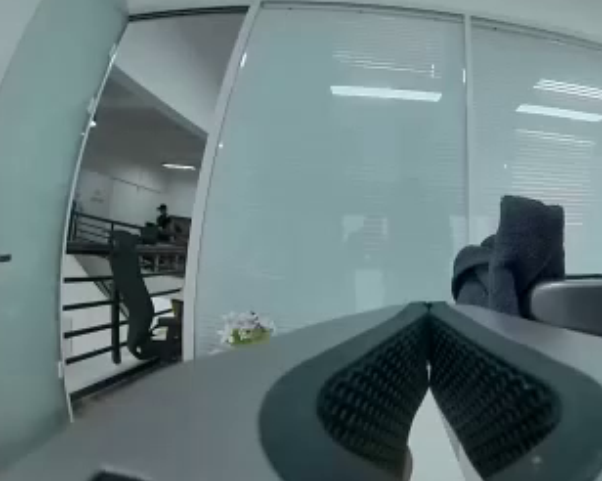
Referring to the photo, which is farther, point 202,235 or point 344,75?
point 202,235

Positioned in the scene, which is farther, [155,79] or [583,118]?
[155,79]

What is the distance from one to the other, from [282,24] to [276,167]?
28.41 inches

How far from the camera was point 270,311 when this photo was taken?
1252 millimetres

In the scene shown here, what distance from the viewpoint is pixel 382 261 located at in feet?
3.674

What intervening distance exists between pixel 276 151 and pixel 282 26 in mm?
642

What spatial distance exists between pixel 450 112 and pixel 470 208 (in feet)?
1.376

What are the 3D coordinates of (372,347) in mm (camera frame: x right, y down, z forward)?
(19, 31, 86)

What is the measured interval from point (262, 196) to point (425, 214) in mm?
654

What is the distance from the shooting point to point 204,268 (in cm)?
132.9

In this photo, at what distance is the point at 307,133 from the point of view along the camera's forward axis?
1.198m

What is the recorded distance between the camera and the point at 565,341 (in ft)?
0.203

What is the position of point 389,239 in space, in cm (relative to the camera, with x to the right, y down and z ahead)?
(33.0, 0.4, 110.8)

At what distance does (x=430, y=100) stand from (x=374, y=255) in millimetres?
686

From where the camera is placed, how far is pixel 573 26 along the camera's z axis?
0.787 m

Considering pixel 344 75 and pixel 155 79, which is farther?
pixel 155 79

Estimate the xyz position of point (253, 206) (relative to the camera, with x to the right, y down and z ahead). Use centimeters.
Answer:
(-19.5, -13.4, 126.6)

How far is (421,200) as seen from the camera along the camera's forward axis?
42.03 inches

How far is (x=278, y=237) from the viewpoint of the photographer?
1.238 m

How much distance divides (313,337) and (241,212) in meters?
1.217

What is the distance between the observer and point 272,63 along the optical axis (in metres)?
1.249
